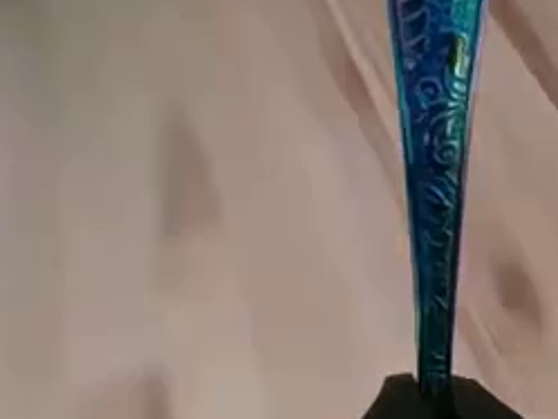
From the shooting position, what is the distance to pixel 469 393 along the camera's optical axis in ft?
0.303

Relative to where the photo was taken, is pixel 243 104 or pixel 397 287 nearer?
pixel 397 287

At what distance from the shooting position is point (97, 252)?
0.367 m

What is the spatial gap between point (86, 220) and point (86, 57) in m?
0.136

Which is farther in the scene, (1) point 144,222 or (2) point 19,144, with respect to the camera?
(2) point 19,144

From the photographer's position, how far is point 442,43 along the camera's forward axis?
3.36 inches

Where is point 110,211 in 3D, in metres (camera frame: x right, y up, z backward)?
(-0.083, -0.002, -0.383)

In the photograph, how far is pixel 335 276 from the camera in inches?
12.93

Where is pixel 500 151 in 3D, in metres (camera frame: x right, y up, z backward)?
(0.112, 0.029, -0.358)

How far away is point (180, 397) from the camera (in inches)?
12.03

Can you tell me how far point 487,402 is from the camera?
0.090 metres

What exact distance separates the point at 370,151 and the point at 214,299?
0.367 ft

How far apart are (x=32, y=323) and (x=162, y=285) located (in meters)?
0.061

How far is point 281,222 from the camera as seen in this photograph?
356mm

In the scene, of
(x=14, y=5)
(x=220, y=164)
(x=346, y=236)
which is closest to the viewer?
(x=346, y=236)

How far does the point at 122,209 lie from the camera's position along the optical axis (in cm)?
38.3

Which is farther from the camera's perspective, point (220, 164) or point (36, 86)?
point (36, 86)

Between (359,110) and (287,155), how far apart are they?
1.88 inches

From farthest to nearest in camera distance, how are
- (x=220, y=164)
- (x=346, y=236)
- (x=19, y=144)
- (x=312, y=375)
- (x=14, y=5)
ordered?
1. (x=14, y=5)
2. (x=19, y=144)
3. (x=220, y=164)
4. (x=346, y=236)
5. (x=312, y=375)

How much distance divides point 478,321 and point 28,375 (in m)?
0.198

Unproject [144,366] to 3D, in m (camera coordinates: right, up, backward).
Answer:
(-0.057, -0.068, -0.319)

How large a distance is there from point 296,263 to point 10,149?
0.623ft

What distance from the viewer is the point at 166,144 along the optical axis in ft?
1.339
